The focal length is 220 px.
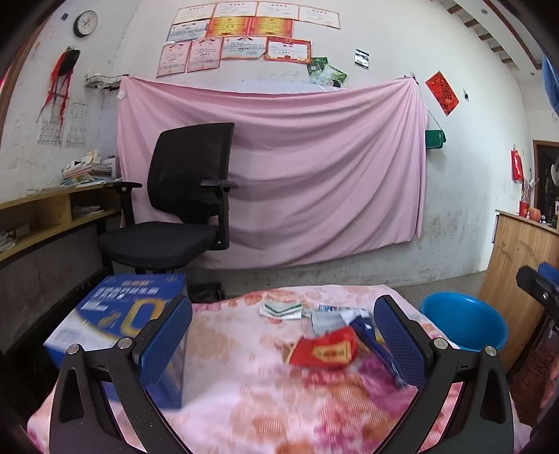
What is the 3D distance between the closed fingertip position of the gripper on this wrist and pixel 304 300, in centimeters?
28.0

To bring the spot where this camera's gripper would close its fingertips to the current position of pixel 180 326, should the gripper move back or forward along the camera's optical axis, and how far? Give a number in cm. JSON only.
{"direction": "back", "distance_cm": 4.3}

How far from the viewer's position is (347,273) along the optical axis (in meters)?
1.30

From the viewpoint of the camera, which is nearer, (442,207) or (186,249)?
(186,249)

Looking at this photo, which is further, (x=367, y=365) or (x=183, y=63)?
(x=183, y=63)

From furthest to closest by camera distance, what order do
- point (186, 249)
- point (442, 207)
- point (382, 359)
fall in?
point (442, 207) → point (186, 249) → point (382, 359)

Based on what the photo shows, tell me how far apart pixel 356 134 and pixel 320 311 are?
41.40 inches

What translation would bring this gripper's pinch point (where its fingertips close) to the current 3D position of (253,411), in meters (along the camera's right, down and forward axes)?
(-0.025, 0.129, 0.019)

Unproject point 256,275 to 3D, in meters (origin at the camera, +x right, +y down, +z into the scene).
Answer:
(-0.141, 0.233, 1.238)

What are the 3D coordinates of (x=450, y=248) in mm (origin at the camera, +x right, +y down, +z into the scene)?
(1415, 107, 1370)

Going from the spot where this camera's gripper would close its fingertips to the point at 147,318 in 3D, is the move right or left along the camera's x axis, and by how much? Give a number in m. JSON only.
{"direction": "left", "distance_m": 0.136}

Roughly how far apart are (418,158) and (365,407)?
1379 millimetres

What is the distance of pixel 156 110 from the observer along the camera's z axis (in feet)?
2.82

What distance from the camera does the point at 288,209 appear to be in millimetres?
1097

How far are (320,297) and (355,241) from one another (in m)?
0.84

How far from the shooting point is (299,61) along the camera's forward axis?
3.064 feet

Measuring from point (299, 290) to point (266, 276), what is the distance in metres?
0.84

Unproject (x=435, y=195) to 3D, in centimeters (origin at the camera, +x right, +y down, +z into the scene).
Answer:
(111.9, -29.0, 123.4)

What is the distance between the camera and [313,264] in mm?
1257

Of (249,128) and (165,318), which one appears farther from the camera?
(249,128)

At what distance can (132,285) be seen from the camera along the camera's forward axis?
0.23 meters

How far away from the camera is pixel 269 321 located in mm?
321

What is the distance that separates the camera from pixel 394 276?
135.4cm

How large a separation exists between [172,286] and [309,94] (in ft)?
3.67

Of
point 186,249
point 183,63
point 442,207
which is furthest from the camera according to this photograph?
point 442,207

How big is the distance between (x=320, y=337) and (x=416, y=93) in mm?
1576

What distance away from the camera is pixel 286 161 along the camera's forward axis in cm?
104.3
